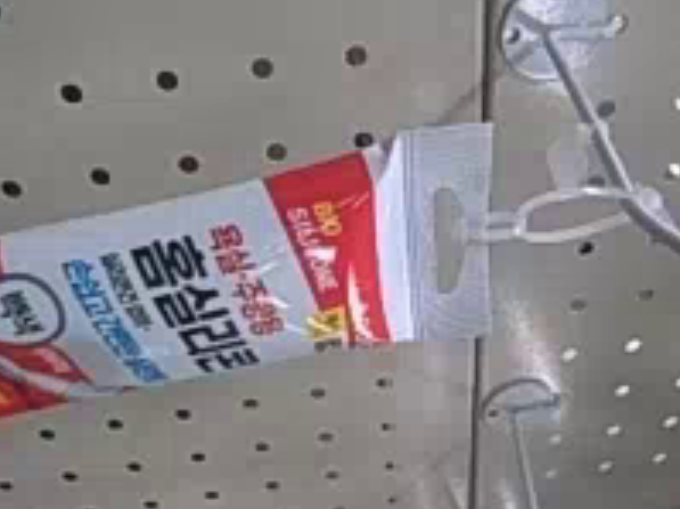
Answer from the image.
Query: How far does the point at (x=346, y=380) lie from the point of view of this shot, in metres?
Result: 0.313 m
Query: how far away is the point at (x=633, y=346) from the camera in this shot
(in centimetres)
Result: 32.5 cm
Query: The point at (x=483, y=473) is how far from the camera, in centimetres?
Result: 36.4 cm
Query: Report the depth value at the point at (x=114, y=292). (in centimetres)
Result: 13.9 cm
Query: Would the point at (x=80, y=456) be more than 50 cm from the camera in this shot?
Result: no
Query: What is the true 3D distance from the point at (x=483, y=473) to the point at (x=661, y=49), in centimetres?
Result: 21.8 cm
